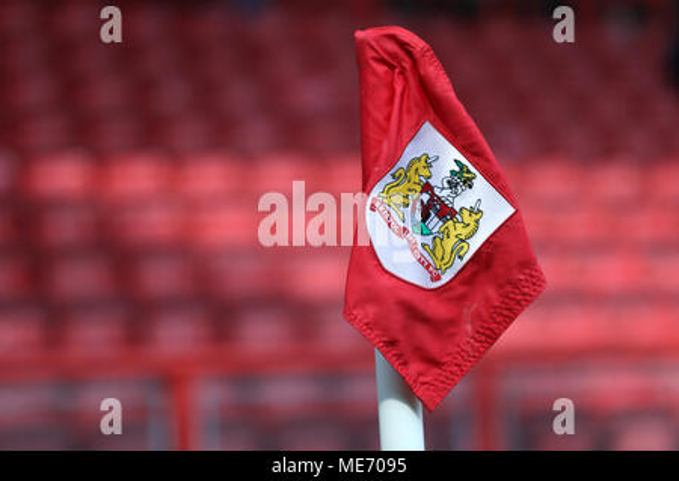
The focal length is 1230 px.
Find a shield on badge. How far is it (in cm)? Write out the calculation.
Position in the image: (432, 211)
Edges: (412, 282), (450, 143)
Apparent span = sqrt((450 - 412)**2 + (282 - 143)**2) = 144 px
Physical span ~ 15.6 cm
Depth = focal length * physical span / apparent span = 1230 * 15.6 / 144 = 133.2 cm
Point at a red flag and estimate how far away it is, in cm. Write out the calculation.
Position in the image: (432, 223)
Edges: (399, 27), (447, 392)
Apparent span = sqrt((447 - 399)**2 + (392 - 27)**2) = 368 px
Physical span ~ 39.7 cm
Depth = focal length * physical span / apparent span = 1230 * 39.7 / 368 = 132.7 cm
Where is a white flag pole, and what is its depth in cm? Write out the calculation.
Position in the image: (397, 410)
Edges: (379, 352), (409, 450)
Apparent span = sqrt((409 - 379)**2 + (450 - 352)**2) = 102 px
Physical span ~ 10.9 cm
Depth = focal length * physical span / apparent span = 1230 * 10.9 / 102 = 131.4 cm
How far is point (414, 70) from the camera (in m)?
1.34
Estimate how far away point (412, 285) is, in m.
1.32
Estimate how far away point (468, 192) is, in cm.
132.4
